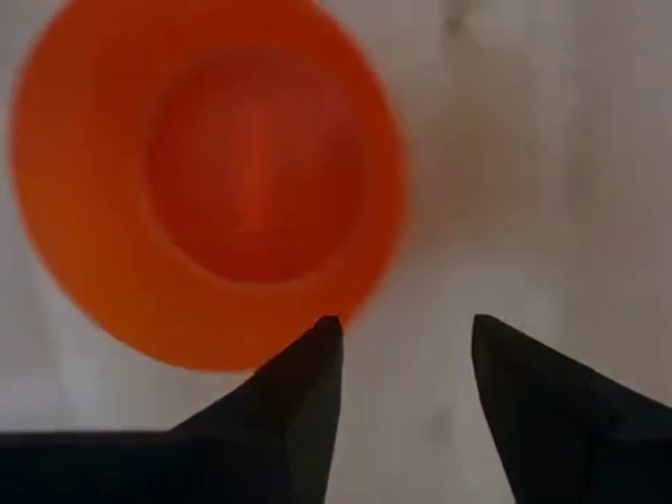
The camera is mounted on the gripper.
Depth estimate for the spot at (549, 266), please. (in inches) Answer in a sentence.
That's 6.9 in.
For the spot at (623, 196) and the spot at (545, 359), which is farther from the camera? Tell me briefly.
Farther: the spot at (623, 196)
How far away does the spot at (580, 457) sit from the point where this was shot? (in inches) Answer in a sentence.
It's 2.4 in away.
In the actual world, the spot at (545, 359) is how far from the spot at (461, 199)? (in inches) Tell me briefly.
Just about 4.1 in.
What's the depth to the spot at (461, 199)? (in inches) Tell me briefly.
Estimated at 6.8 in.
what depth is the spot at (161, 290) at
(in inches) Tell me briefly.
7.4 in, roughly.
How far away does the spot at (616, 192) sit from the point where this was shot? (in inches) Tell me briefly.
Around 6.4 in.
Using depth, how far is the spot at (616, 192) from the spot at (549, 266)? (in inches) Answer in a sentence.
It comes to 1.5 in.
